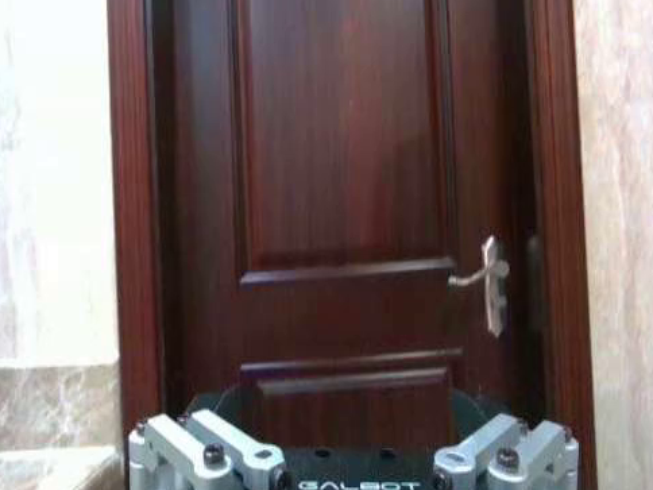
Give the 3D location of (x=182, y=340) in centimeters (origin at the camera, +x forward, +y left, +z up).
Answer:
(87.6, 28.8, -14.4)

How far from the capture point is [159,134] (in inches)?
32.35

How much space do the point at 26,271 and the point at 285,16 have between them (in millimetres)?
625

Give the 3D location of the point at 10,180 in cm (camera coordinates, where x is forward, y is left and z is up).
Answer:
(81.4, 59.3, 9.1)

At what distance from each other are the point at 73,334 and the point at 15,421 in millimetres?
149

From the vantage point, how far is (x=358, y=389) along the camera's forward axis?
0.895m

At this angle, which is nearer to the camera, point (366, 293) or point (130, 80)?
point (130, 80)

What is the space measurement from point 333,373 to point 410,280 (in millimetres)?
213

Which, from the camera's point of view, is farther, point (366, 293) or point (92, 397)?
point (366, 293)

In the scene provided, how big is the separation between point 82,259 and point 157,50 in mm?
325

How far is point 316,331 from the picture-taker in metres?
0.898

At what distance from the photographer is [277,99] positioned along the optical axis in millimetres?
913

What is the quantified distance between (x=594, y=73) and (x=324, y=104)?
1.674 feet

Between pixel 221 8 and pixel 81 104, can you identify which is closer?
pixel 81 104

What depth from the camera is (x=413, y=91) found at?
916 mm

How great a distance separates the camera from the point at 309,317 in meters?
0.899

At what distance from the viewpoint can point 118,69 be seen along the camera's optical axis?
0.800 m

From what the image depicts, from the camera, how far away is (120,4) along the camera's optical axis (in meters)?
0.806

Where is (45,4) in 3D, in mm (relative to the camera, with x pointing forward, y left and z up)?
(830, 535, 342)

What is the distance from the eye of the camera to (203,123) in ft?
2.977

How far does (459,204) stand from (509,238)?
11.2cm
